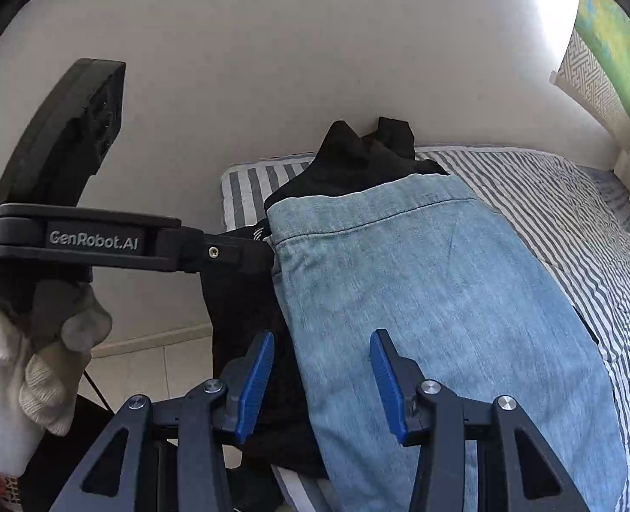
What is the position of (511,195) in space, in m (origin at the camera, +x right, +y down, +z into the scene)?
(0.318, -0.100, 0.336)

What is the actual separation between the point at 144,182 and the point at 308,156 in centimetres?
25.9

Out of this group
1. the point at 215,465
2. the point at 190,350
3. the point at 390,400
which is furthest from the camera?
the point at 190,350

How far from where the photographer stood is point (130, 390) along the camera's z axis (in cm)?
63.6

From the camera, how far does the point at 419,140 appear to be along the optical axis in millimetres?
419

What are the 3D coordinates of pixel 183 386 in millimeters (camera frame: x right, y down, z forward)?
(-408, 398, 673)

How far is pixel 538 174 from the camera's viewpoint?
407mm

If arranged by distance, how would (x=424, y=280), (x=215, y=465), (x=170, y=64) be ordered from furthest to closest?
(x=170, y=64)
(x=424, y=280)
(x=215, y=465)

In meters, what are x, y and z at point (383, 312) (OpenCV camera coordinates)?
(0.037, 0.030, 0.138)

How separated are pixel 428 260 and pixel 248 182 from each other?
24.6cm

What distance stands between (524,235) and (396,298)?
0.287 m

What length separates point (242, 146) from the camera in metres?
0.364

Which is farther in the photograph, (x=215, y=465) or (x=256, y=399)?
(x=256, y=399)

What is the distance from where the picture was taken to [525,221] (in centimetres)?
30.0

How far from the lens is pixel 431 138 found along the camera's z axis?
1.378 feet

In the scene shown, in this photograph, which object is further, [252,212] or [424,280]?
[252,212]

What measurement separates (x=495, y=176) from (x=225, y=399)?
48.8 centimetres

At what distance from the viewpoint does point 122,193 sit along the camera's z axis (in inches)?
12.96

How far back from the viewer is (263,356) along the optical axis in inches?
3.57

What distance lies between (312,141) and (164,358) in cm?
78.0

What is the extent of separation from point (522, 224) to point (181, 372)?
3.022ft

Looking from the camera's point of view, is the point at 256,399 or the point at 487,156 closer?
the point at 256,399

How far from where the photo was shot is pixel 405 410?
0.061m
